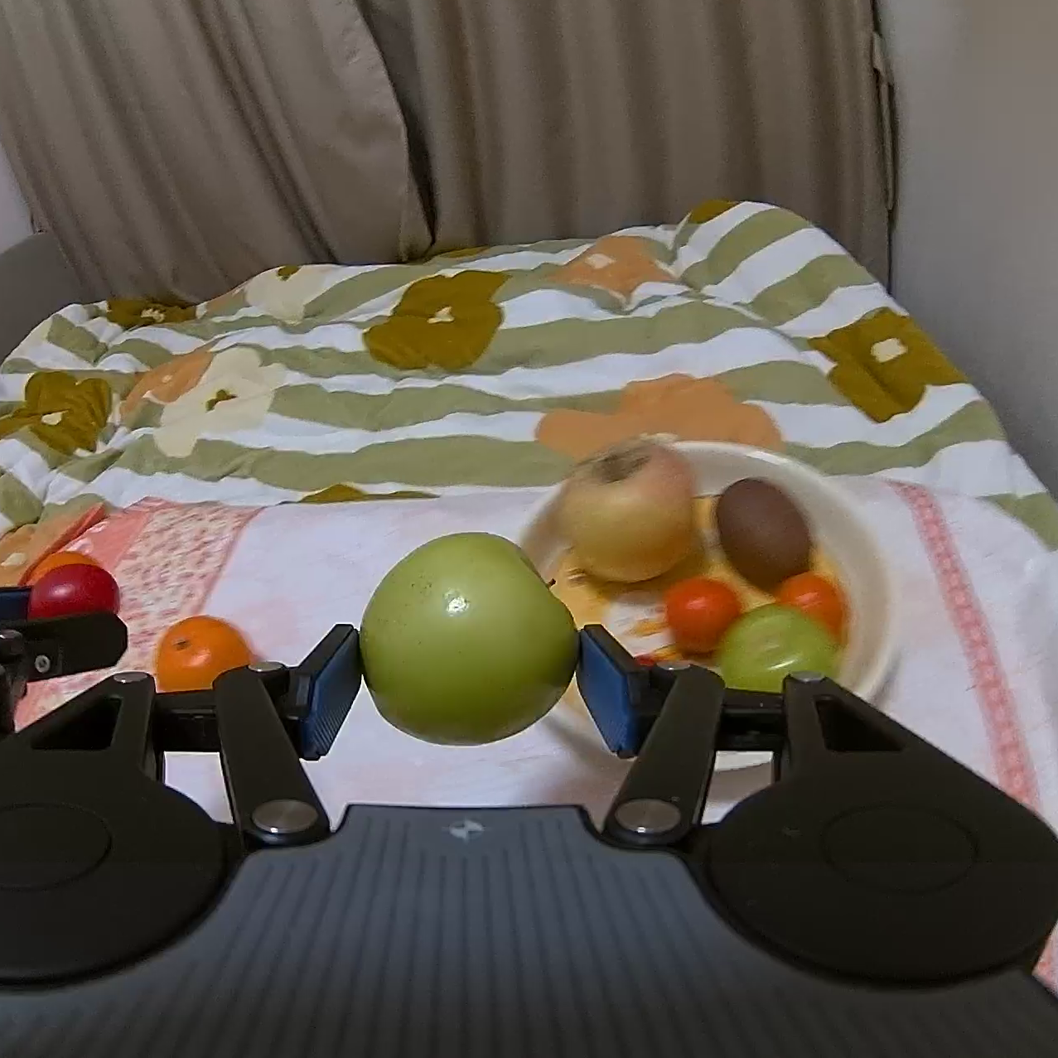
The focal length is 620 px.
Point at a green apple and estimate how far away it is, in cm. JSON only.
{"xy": [468, 638], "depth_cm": 12.3}
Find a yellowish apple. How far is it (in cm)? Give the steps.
Location: (625, 512)
Edge pixels: (570, 543), (694, 482)
Span in pixels = √((694 - 570)² + (543 - 482)²) = 138 px
Actual span ≈ 6.7 cm
Distance = focal length × actual span / span in pixels = 620 × 6.7 / 138 = 30.1 cm
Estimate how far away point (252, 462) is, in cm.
85.7
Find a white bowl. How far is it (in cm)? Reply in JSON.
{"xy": [870, 553], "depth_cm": 26.3}
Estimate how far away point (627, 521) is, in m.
0.284
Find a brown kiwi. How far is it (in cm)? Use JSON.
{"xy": [764, 533], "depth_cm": 28.4}
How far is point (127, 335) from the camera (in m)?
1.296
